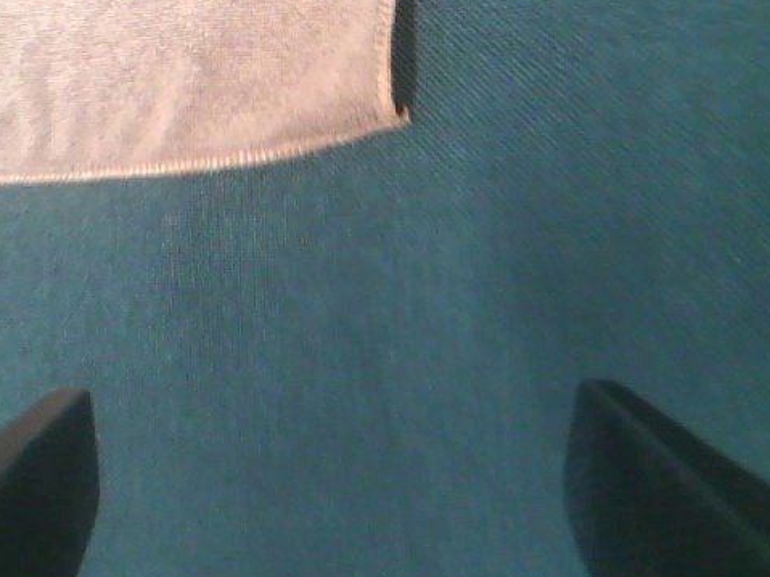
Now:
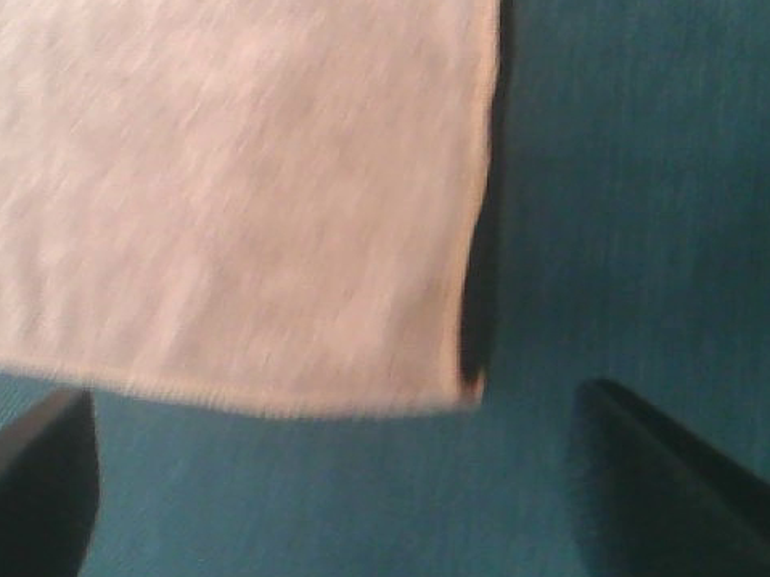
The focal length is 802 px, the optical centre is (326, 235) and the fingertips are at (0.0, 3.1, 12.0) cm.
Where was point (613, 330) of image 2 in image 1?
[496, 59]
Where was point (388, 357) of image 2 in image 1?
[340, 100]
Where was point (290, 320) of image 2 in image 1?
[263, 92]
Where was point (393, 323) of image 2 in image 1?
[341, 74]
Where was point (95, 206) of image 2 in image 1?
[97, 36]
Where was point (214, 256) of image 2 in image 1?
[199, 56]
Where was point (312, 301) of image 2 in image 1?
[280, 74]
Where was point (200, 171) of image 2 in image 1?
out of view
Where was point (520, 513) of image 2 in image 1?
[439, 207]
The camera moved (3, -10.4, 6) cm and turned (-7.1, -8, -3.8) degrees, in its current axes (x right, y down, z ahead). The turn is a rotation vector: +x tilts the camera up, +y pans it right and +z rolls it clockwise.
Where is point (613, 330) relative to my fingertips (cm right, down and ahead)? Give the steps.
Same point in image 1: (496, 59)
Lens distortion: small
With the camera's turn undone = (496, 59) rotated by (7.1, 8, 3.8) degrees = (642, -42)
Parallax in y = -42 - 330 = -372 px
Pixels from centre = -42 - 235 = -277 px
Depth = (focal length · move down - pixels from centre · move ahead) / parallax = (802 · (-10.4) - (-277) · 6) / (-372) = (-8340.8 - (-1662)) / (-372) = -6678.8 / (-372) = 18.0 cm
Right of the camera = (x - centre x) · depth / focal length = (613 - 326) · 18.0 / 802 = 6.4 cm
Down from the camera = (y - centre y) · depth / focal length = (330 - 235) · 18.0 / 802 = 2.1 cm
Offset = (right, down, depth) - fingertips = (6.4, 2.1, 18.0) - (0.0, 3.1, 12.0) = (6.4, -1.0, 6.0) cm
Would the fingertips close on that exact spot? no
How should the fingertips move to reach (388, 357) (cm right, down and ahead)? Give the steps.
Same point in image 1: (340, 100)
Lens distortion: small
With the camera's turn undone = (340, 100) rotated by (7.1, 8, 3.8) degrees = (468, -2)
Parallax in y = -2 - 357 = -359 px
Pixels from centre = -2 - 235 = -237 px
Depth = (focal length · move down - pixels from centre · move ahead) / parallax = (802 · (-10.4) - (-237) · 6) / (-359) = (-8340.8 - (-1422)) / (-359) = -6918.8 / (-359) = 19.3 cm
Right of the camera = (x - centre x) · depth / focal length = (388 - 326) · 19.3 / 802 = 1.5 cm
Down from the camera = (y - centre y) · depth / focal length = (357 - 235) · 19.3 / 802 = 2.9 cm
Offset = (right, down, depth) - fingertips = (1.5, 2.9, 19.3) - (0.0, 3.1, 12.0) = (1.5, -0.2, 7.3) cm
Would the fingertips close on that exact spot? no
